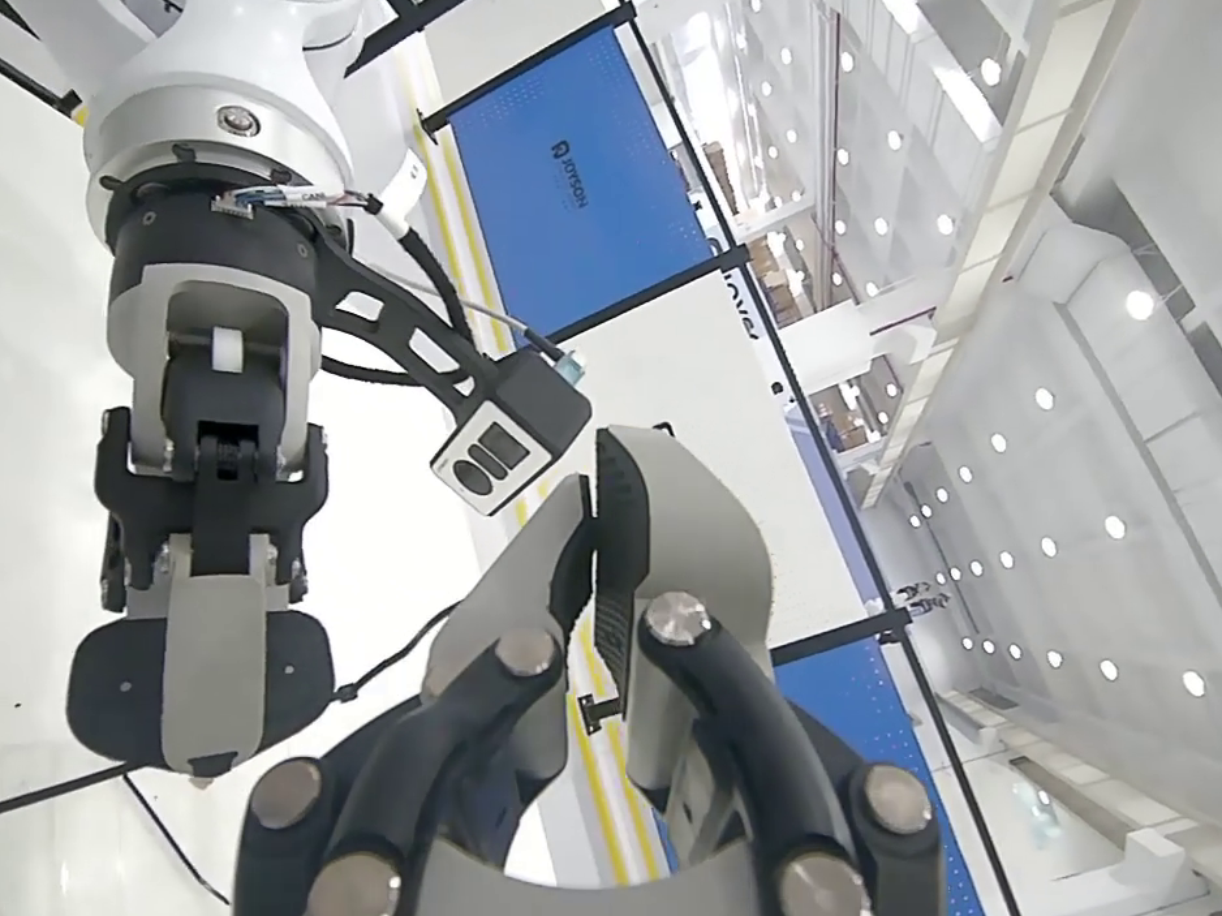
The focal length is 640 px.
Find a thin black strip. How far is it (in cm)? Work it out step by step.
Position in the image: (615, 16)
Endpoints: (424, 127), (633, 7)
Size in the image = √((633 − 424)² + (127 − 7)²) = 241 px
Real size ≈ 64.8 cm
Distance = focal length × real size ÷ size in the image = 640 × 64.8 ÷ 241 = 172.1 cm
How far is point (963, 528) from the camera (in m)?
5.234
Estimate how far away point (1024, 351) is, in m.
3.990
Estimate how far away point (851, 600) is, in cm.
133.3
